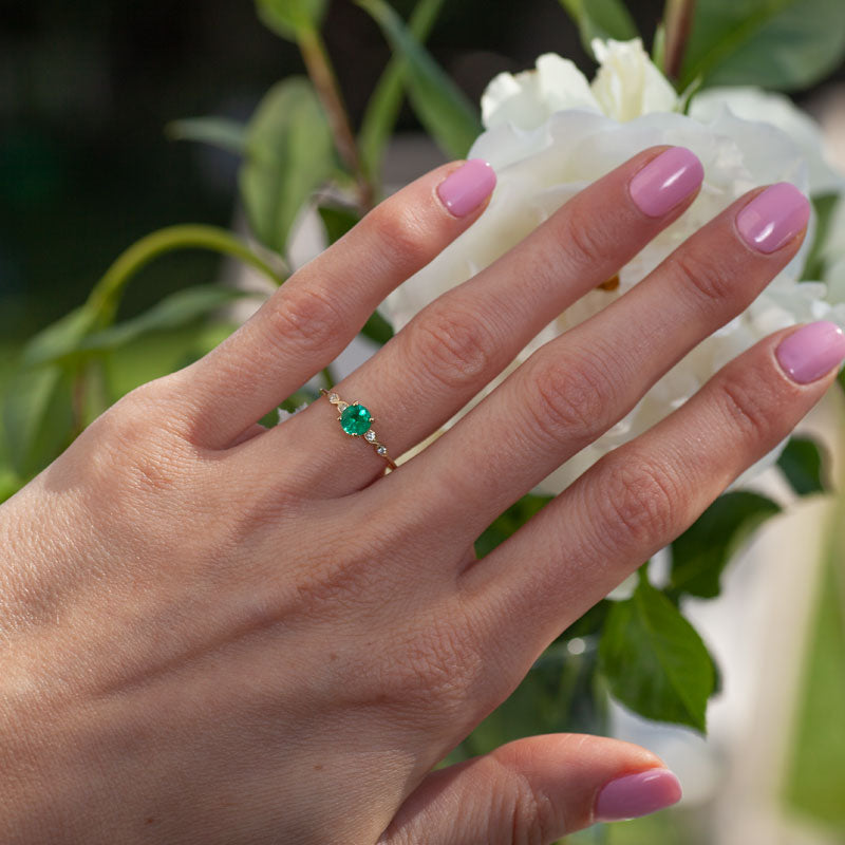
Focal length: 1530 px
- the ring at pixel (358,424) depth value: 254 mm.
